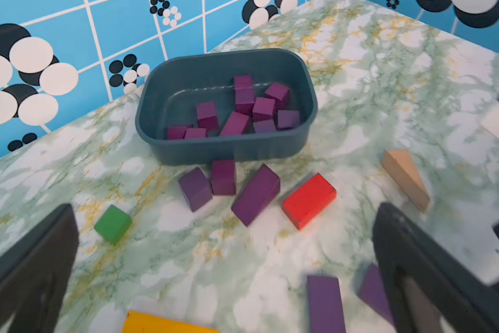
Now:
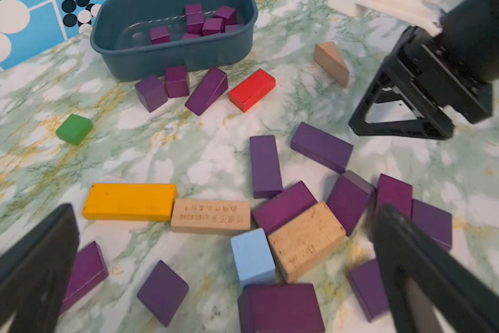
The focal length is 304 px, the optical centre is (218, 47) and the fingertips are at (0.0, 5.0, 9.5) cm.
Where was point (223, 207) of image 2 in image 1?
out of view
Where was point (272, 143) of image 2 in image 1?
[335, 290]
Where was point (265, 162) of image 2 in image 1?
[326, 319]
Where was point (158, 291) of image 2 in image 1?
out of view
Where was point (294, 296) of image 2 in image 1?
out of view
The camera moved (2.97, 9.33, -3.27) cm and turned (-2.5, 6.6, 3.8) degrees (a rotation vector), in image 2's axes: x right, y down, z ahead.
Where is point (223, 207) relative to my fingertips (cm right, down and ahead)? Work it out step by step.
In image 1: out of view, so can't triangulate
Depth ≈ 29.3 cm
Right of the camera ≈ 0.5 cm
Down from the camera ≈ 14.5 cm
Offset = (right, down, depth) - fingertips = (0.5, 14.5, 29.3) - (0.0, 5.0, 9.5) = (0.5, 9.5, 19.8) cm
Between the fingers? no
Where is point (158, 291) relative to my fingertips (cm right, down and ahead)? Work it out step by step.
In image 1: out of view, so can't triangulate
Depth ≈ 24.9 cm
Right of the camera ≈ -4.9 cm
Down from the camera ≈ 18.8 cm
Offset = (right, down, depth) - fingertips = (-4.9, 18.8, 24.9) - (0.0, 5.0, 9.5) = (-4.9, 13.8, 15.4) cm
Between the fingers? no
